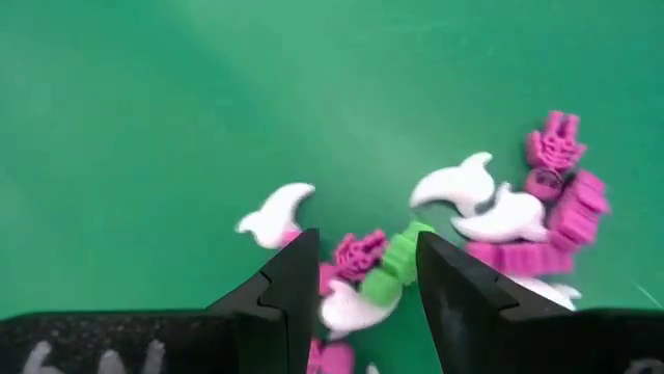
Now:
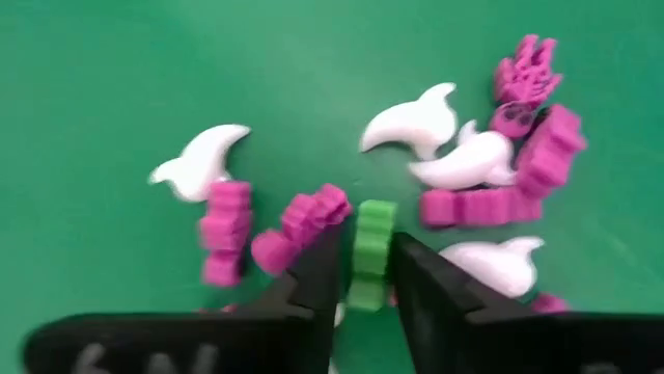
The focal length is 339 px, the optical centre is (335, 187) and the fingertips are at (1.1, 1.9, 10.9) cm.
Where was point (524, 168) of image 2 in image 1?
[555, 227]
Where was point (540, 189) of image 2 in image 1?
[569, 245]
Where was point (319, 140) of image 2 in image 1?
[374, 198]
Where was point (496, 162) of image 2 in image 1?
[530, 220]
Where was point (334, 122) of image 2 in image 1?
[387, 182]
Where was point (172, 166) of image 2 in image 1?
[255, 219]
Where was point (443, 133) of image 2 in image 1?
[482, 194]
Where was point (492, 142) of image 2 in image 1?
[526, 202]
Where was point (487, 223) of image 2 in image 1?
[524, 272]
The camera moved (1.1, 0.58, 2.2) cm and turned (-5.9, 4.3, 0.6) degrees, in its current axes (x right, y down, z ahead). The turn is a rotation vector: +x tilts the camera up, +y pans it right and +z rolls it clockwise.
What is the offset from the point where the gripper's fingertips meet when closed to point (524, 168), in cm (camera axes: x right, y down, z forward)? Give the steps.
Match in image 1: (555, 227)
Lens distortion: small
Corrected for the turn = (555, 227) rotated by (5.9, -4.3, -0.6) degrees = (519, 189)
Disparity in y = 189 − 168 = 21 px
Pixels from centre = 189 − 187 = 2 px
Depth = (focal length × move down − pixels from centre × move ahead) / disparity = (339 × 0.58 − 2 × 2.2) / 21 = (196.62 − 4.4) / 21 = 192.22 / 21 = 9.2 cm
Right of the camera = (x − centre x) × depth / focal length = (524 − 335) × 9.2 / 339 = 5.1 cm
Down from the camera = (y − centre y) × depth / focal length = (168 − 187) × 9.2 / 339 = -0.5 cm
Offset = (right, down, depth) − fingertips = (5.1, -0.5, 9.2) − (1.1, 1.9, 10.9) = (4.0, -2.4, -1.7) cm
Is that point where the fingertips would close? no
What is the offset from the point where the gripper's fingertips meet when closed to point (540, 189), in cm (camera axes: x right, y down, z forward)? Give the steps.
Match in image 1: (569, 245)
Lens distortion: small
Corrected for the turn = (569, 245) rotated by (5.9, -4.3, -0.6) degrees = (531, 206)
Disparity in y = 206 − 189 = 17 px
Pixels from centre = 206 − 187 = 19 px
Depth = (focal length × move down − pixels from centre × move ahead) / disparity = (339 × 0.58 − 19 × 2.2) / 17 = (196.62 − 41.8) / 17 = 154.82 / 17 = 9.1 cm
Right of the camera = (x − centre x) × depth / focal length = (540 − 335) × 9.1 / 339 = 5.5 cm
Down from the camera = (y − centre y) × depth / focal length = (189 − 187) × 9.1 / 339 = 0.1 cm
Offset = (right, down, depth) − fingertips = (5.5, 0.1, 9.1) − (1.1, 1.9, 10.9) = (4.4, -1.8, -1.8) cm
Is that point where the fingertips would close? no
